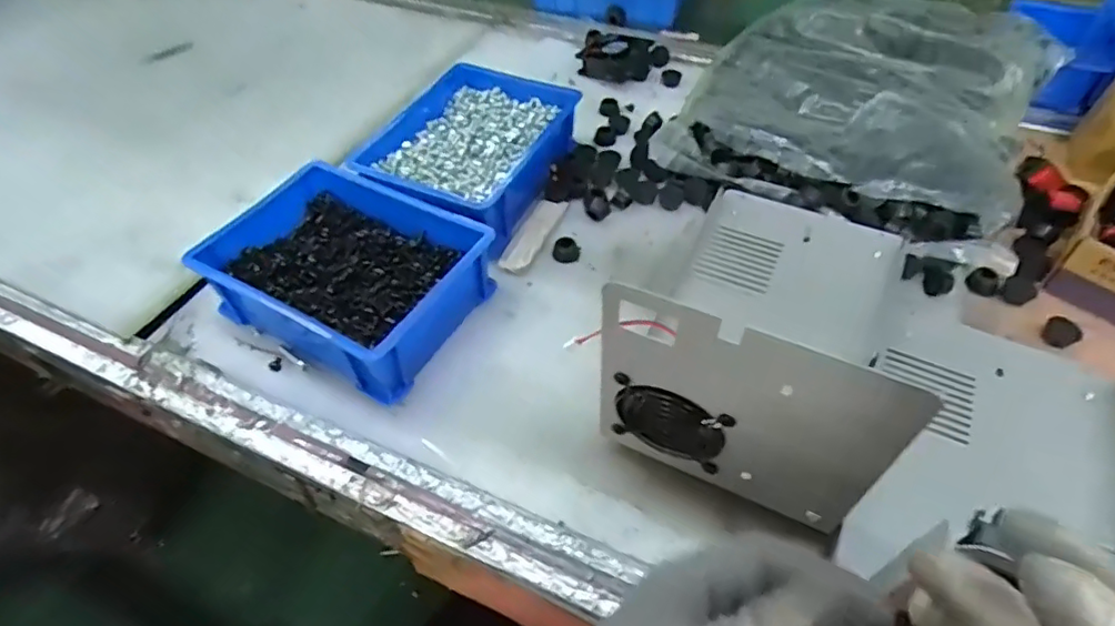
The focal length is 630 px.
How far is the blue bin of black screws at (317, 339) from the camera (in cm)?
50.6
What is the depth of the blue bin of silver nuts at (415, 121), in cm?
61.7
